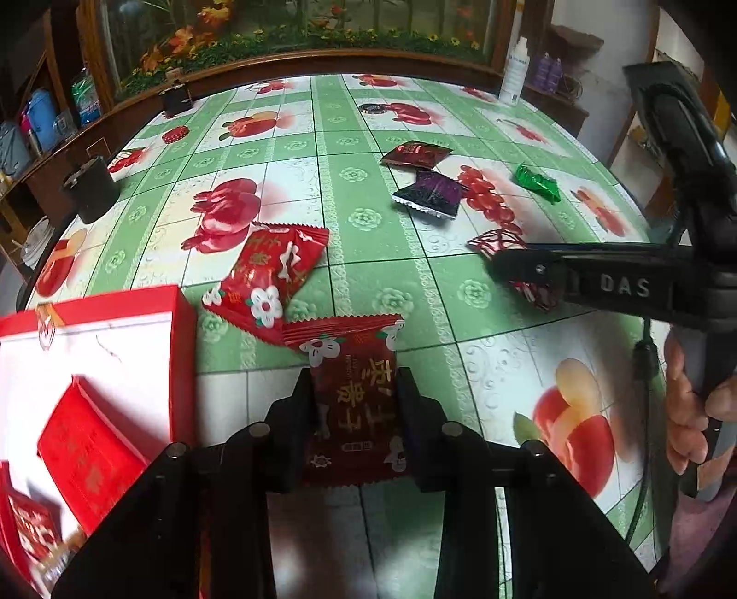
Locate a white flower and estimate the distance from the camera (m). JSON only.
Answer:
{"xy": [266, 299], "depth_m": 0.128}

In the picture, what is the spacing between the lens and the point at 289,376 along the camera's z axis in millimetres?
130

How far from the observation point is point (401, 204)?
20.1 cm

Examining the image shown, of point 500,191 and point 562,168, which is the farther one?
point 562,168

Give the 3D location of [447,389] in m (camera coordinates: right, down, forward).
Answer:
(0.045, 0.043, 0.129)

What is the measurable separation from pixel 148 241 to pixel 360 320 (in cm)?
18.5

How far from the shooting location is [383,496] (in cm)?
10.1

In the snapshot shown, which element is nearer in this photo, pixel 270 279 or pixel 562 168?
pixel 270 279

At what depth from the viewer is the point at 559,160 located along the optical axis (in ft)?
0.971

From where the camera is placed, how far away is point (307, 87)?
0.386 meters

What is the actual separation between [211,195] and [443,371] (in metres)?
0.220

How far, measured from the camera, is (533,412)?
12.1 centimetres

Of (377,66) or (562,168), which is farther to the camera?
(377,66)

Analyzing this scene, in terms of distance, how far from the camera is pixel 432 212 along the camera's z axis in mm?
174

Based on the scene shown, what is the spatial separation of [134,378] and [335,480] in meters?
0.118

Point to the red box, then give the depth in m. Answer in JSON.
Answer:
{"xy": [182, 350], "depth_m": 0.117}

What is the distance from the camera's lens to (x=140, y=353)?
0.411ft

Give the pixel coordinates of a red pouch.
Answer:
(89, 444)

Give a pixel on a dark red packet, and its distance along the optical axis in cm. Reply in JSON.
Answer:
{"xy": [354, 405], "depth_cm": 10.4}

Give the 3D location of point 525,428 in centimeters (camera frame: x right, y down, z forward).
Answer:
(8.8, 6.5, 11.6)

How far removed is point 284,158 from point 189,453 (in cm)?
25.0
